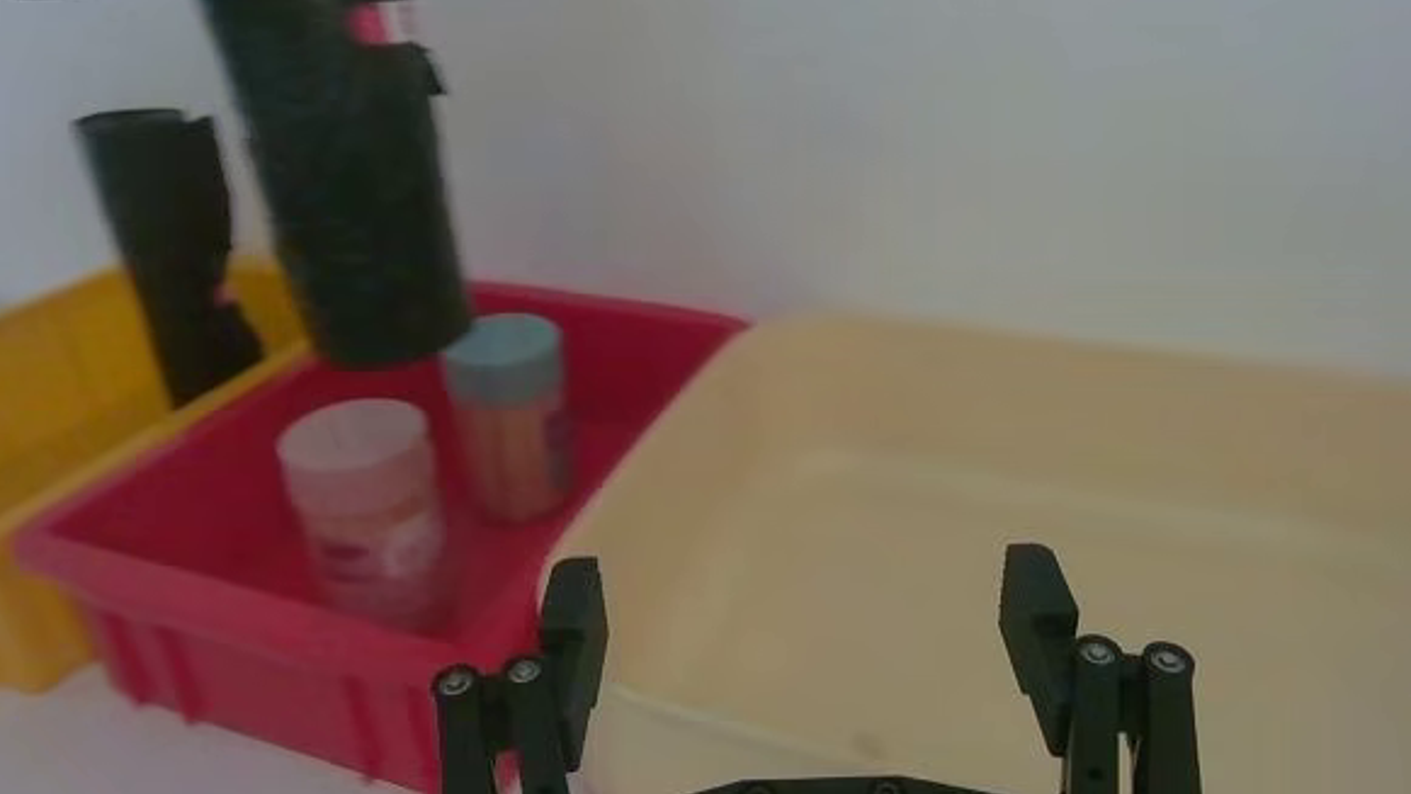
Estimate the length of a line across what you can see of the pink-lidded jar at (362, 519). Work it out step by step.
True size ≈ 4.7 cm
Edges: (304, 530), (440, 505)
Size in the image = sqrt((440 - 304)^2 + (530 - 505)^2) = 138 px
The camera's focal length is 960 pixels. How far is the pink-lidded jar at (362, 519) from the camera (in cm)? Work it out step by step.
Depth = focal length * true size / size in the image = 960 * 4.7 / 138 = 32.7 cm
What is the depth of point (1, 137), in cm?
55.2
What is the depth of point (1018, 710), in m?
0.333
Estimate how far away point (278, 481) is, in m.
0.401
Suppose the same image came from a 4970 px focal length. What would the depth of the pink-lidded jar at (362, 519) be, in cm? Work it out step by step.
Depth = focal length * true size / size in the image = 4970 * 4.7 / 138 = 169.3 cm
